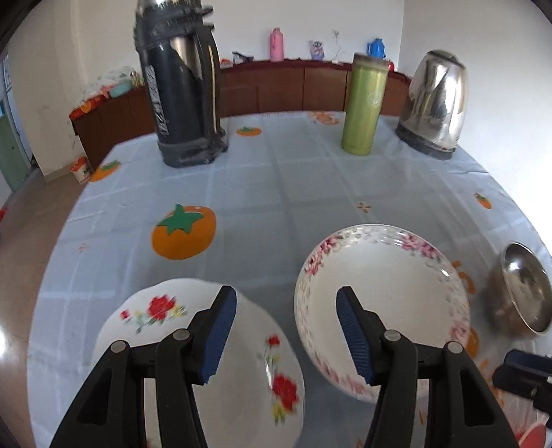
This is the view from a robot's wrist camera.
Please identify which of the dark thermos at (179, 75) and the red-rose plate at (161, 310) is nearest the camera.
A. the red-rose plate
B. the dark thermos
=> A
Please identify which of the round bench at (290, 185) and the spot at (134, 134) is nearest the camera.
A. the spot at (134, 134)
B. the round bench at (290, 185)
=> B
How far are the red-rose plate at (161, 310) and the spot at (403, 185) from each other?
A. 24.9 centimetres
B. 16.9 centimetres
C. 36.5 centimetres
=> C
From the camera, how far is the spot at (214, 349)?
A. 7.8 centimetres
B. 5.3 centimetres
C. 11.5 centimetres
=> A
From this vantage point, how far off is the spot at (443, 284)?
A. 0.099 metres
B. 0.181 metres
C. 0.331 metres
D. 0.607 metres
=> B
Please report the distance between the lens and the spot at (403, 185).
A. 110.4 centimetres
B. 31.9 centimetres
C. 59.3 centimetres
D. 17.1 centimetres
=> B
